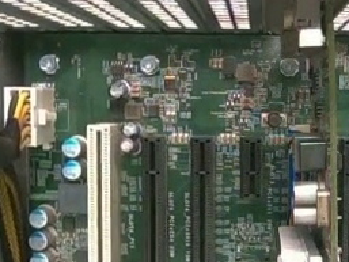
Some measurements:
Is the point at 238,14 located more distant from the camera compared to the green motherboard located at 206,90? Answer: no
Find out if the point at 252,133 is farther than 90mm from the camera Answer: yes
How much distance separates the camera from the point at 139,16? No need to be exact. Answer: 190mm
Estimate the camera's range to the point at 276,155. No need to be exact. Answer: 224mm
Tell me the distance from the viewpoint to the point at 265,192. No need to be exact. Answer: 225mm
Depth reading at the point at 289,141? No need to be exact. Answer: 221mm
